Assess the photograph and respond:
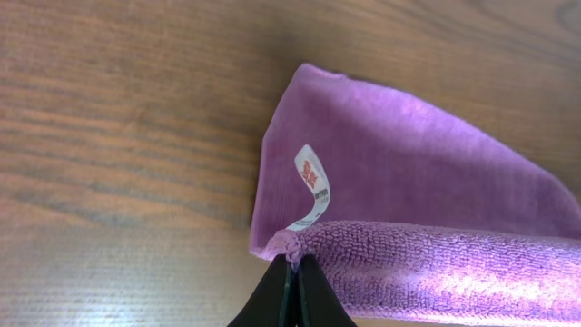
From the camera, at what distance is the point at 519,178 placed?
0.288 m

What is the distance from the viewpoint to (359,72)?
260mm

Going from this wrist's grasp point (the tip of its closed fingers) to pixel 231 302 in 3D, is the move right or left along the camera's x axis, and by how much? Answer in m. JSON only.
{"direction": "left", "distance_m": 0.042}

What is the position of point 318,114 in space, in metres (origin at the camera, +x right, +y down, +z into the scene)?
(0.020, -0.039, 0.237)

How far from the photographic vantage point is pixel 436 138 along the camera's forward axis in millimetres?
268

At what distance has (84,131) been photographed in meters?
0.192

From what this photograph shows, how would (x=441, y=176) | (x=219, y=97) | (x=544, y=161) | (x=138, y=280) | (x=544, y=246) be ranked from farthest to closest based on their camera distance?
(x=544, y=161), (x=441, y=176), (x=219, y=97), (x=138, y=280), (x=544, y=246)

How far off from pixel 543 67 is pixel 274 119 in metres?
0.326

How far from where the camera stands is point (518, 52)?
1.067 ft

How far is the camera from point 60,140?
187mm

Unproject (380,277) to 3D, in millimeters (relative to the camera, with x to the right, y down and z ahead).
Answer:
(39, 51, 131)

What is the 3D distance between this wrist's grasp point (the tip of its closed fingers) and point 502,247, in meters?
0.129

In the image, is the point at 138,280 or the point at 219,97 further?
the point at 219,97

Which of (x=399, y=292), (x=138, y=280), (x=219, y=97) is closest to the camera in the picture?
(x=399, y=292)

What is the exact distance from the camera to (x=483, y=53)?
0.309m

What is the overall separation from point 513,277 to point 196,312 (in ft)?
0.631

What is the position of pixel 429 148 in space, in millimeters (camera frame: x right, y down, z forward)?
(123, -14, 265)

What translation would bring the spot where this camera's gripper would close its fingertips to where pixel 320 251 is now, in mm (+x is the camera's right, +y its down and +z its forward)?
(11, -1, 14)

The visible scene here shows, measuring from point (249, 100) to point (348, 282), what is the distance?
155 mm

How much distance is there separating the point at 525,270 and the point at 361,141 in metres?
0.135

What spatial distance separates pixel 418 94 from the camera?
0.904ft

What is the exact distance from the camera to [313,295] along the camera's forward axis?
2.61 inches

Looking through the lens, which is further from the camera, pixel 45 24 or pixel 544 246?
pixel 45 24

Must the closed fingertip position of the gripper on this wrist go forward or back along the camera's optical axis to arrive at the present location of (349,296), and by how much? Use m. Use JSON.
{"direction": "forward", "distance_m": 0.029}

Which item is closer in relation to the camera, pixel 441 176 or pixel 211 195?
pixel 211 195

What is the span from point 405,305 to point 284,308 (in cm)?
10.1

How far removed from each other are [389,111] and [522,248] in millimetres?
139
